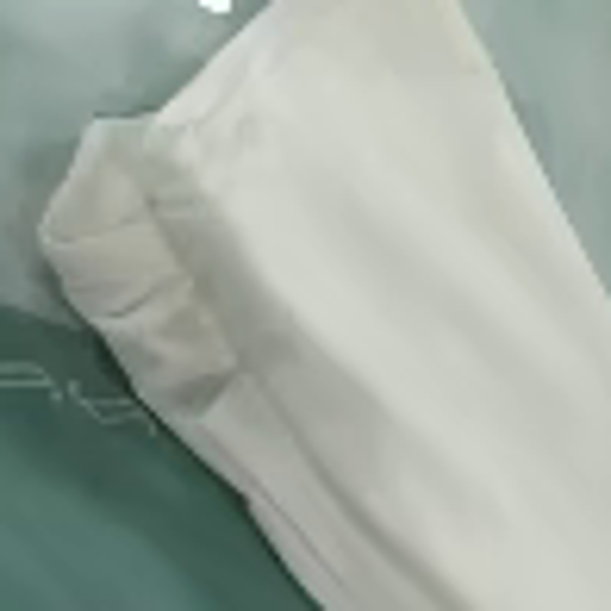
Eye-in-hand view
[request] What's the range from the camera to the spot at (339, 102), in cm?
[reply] 48.0
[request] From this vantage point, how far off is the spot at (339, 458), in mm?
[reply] 448
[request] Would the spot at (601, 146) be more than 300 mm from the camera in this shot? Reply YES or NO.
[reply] YES.
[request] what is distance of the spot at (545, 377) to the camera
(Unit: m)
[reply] 0.518
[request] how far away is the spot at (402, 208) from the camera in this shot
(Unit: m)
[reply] 0.486
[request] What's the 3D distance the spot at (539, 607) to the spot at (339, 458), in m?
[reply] 0.094
